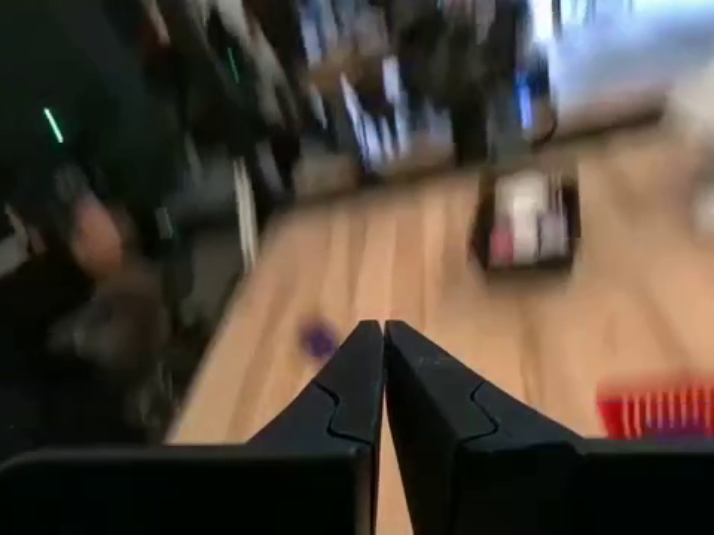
Euclidean pixel 386,299–pixel 603,210 (centimeters): 28.5
pixel 208,369 depth estimate (centimeters): 58.3
pixel 369,351 distance from viewpoint (centimeters): 8.7
pixel 603,210 camera range (centimeters): 59.0
farther from camera (pixel 384,174 vs pixel 338,415): pixel 384,174
farther of pixel 386,299 and pixel 369,229: pixel 369,229
pixel 208,369 to pixel 369,229 dist (centimeters): 31.2
